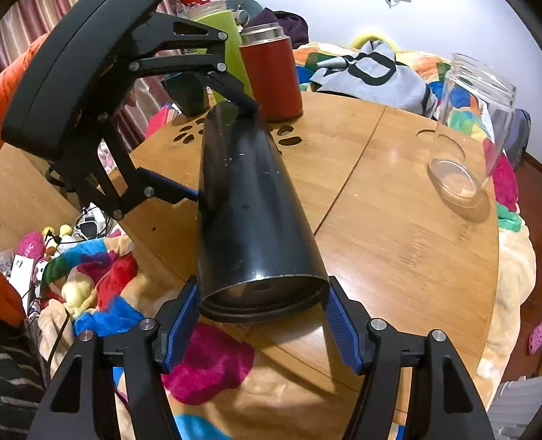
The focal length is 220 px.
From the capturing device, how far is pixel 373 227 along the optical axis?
154 millimetres

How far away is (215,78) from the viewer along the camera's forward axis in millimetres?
131

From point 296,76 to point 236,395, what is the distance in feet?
1.11

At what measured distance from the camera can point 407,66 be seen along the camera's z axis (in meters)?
0.39

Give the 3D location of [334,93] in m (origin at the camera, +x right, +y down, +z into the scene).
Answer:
(0.137, -0.265, 0.398)

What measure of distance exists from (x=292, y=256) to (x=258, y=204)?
30mm

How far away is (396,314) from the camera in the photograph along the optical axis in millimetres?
114

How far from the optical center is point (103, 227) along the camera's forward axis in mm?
608

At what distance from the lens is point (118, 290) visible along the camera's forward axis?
23.5cm

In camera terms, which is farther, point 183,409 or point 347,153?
point 347,153

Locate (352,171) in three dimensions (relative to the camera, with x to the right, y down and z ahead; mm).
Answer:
(75, -44, 192)

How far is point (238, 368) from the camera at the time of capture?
160 mm

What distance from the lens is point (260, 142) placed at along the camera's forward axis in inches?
5.52

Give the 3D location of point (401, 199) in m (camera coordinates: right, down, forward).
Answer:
(0.110, -0.018, 0.164)

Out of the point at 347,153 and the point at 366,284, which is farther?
the point at 347,153

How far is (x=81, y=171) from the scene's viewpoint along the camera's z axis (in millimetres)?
98

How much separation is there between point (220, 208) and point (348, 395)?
128mm

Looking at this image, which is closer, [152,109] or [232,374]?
[232,374]

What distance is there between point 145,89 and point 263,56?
1.77 metres

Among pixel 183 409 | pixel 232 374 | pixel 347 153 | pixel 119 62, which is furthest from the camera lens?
pixel 347 153

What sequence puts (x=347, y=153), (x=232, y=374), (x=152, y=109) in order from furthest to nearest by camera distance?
(x=152, y=109) → (x=347, y=153) → (x=232, y=374)

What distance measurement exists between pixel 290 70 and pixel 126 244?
1.440ft

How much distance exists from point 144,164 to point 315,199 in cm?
25.6
